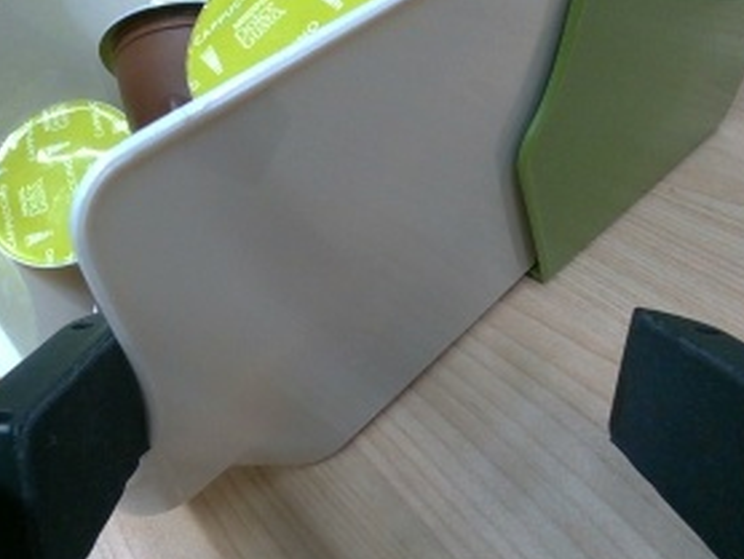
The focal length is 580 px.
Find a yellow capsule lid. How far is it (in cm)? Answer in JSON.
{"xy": [49, 151], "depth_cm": 17.1}
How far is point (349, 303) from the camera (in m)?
0.11
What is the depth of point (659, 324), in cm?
8.7
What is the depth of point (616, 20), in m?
0.12
